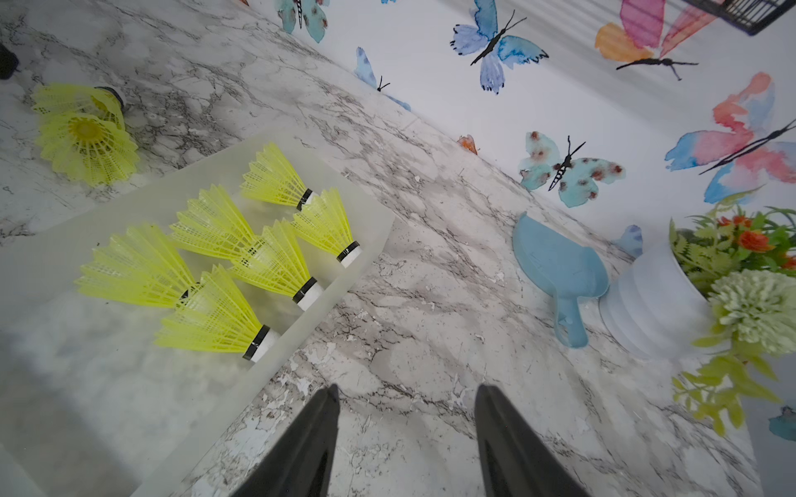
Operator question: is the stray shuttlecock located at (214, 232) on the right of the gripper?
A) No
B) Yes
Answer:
A) No
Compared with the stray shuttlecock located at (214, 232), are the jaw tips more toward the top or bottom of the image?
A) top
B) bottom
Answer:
B) bottom
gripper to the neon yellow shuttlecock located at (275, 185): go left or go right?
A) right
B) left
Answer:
B) left
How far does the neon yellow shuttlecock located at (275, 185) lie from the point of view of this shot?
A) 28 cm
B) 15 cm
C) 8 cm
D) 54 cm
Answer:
A) 28 cm
